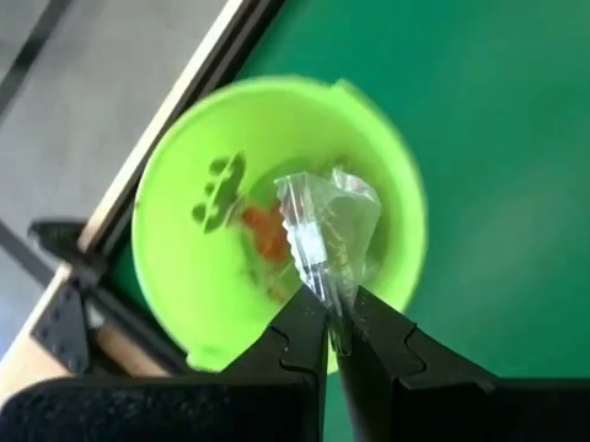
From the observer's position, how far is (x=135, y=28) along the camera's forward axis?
1264 mm

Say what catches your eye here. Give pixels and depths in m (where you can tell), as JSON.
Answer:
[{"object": "clear-wrapped candy", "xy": [327, 233]}, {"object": "lime cup", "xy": [187, 283], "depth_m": 0.235}]

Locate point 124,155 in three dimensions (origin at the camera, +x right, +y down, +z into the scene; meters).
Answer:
(-0.543, -0.210, 1.267)

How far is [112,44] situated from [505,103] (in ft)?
4.388

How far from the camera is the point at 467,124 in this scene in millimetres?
284

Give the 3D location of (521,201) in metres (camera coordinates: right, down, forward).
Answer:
(0.158, -0.013, 0.276)

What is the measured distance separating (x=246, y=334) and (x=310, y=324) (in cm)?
16.7

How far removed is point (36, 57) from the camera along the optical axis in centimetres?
134.9

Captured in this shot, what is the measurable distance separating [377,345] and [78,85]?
1517 millimetres

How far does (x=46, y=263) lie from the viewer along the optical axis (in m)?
1.333

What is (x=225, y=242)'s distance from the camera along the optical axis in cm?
28.6

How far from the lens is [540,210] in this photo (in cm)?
27.4

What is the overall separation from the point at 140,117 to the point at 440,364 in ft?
4.415

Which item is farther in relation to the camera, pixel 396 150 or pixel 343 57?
pixel 343 57

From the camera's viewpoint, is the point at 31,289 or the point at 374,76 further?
the point at 31,289

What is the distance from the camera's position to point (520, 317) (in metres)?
0.277

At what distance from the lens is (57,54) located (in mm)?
1330
